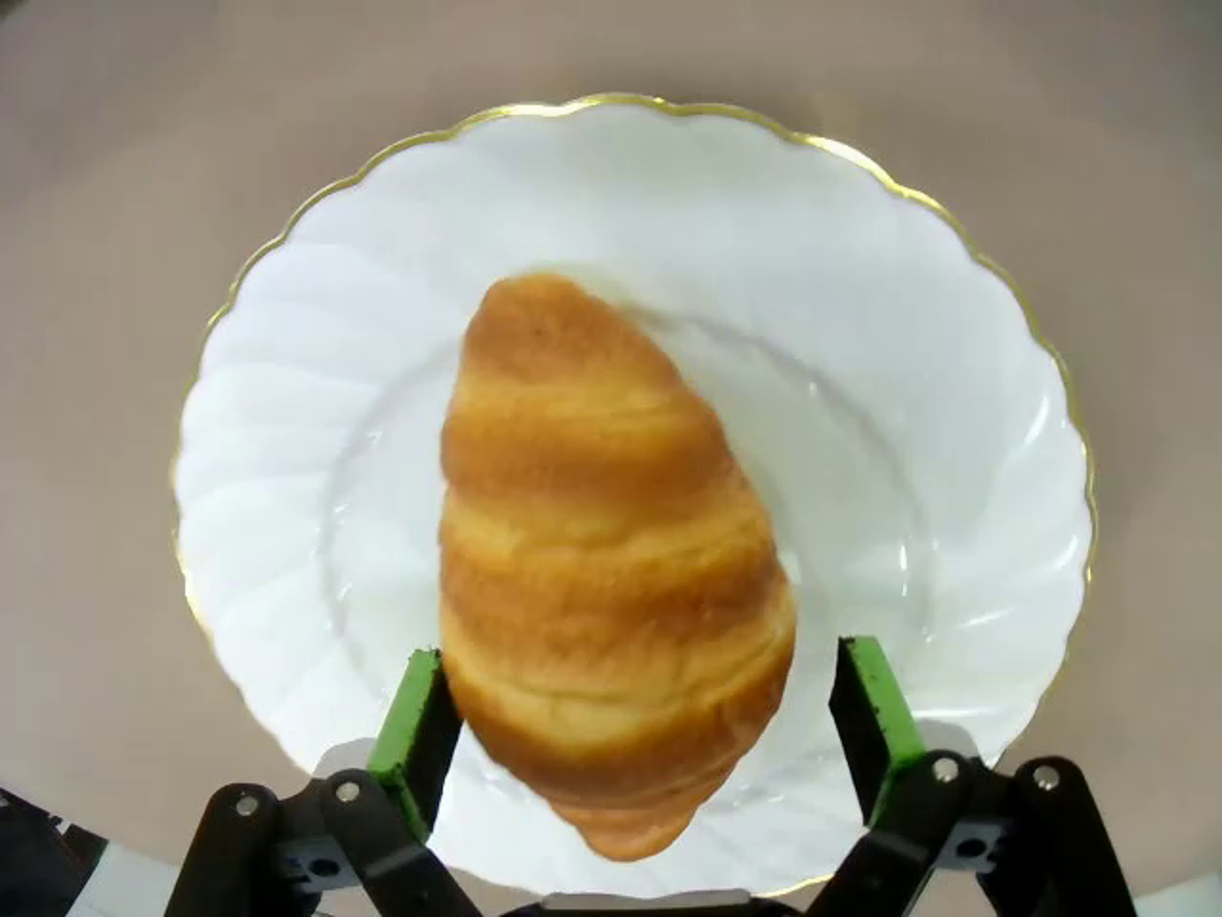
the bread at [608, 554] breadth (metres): 0.062
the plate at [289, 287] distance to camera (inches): 4.8
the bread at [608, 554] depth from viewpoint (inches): 4.2
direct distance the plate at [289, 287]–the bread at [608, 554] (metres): 0.082
